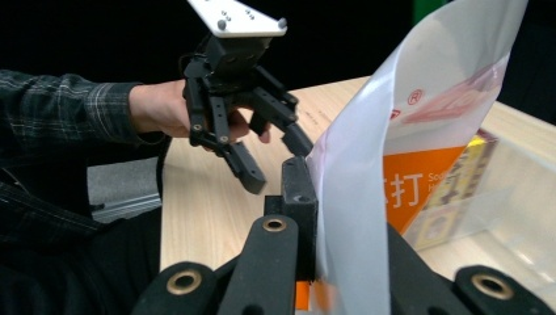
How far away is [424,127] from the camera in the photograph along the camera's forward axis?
11.1 centimetres

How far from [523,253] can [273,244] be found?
0.320m

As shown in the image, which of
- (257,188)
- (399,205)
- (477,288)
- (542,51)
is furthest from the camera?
(542,51)

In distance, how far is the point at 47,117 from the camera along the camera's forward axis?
1.117ft

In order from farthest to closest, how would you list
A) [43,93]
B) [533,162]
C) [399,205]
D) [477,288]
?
[43,93] → [533,162] → [399,205] → [477,288]

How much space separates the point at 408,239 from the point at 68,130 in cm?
40.1

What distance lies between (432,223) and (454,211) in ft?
0.075

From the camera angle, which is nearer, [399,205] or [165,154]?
[399,205]

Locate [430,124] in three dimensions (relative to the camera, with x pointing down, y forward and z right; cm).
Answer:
(-1.3, 11.0, 5.9)

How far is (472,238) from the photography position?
29.1 cm

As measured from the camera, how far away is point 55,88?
1.115 feet

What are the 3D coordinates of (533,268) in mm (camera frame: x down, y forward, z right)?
(102, 260, 234)

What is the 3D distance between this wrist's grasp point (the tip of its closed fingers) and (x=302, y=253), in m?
0.039

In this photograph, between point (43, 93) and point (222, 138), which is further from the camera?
point (43, 93)

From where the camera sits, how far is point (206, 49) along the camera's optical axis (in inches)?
9.67

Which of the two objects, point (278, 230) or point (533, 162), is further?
point (533, 162)

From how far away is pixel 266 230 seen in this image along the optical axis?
0.068 metres

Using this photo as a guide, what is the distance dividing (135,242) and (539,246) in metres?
0.469

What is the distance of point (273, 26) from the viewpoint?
23.8cm

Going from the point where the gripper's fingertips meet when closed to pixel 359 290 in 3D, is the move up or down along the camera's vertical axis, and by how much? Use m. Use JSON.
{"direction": "down", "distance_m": 0.020}

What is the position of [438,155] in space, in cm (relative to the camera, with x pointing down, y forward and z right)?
(-0.1, 12.5, 7.1)

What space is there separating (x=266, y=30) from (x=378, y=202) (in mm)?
210

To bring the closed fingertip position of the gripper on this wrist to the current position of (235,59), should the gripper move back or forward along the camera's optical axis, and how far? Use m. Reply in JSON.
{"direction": "forward", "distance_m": 0.134}

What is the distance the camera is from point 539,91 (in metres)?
1.149

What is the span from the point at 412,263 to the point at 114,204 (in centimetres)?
145.3

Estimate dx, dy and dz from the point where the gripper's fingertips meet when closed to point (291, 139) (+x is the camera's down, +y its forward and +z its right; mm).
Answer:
(-22, 145, 4)

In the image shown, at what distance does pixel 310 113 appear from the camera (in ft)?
1.758
